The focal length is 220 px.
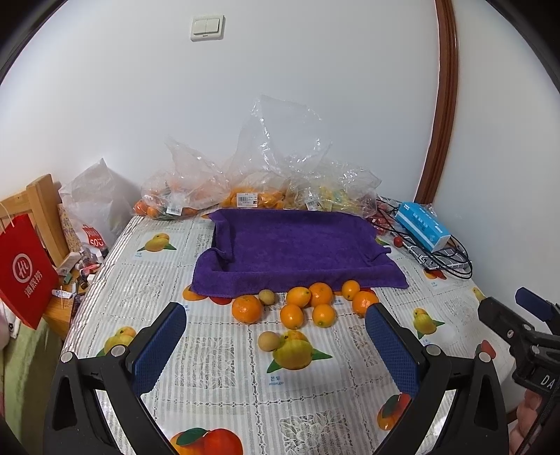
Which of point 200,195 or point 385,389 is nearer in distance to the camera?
point 385,389

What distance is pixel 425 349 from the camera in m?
0.063

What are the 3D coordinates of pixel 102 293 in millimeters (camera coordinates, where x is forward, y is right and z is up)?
(281, -308, -89)

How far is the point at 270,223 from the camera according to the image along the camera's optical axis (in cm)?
49.4

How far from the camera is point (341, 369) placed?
236 millimetres

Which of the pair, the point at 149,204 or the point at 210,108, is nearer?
the point at 149,204

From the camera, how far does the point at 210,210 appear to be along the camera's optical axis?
53.2 centimetres

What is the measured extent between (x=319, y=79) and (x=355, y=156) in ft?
0.891

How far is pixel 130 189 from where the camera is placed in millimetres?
583

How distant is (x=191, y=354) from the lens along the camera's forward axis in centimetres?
23.7

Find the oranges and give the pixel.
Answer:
(299, 296)

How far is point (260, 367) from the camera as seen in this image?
235 mm

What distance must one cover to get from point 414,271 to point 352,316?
0.218m

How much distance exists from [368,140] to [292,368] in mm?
661

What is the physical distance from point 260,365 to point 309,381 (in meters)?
0.063

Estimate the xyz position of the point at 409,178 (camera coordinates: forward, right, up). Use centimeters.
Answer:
(67.9, 50.6, 24.6)

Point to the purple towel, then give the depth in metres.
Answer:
(298, 252), 0.426 metres

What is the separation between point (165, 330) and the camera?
81 mm
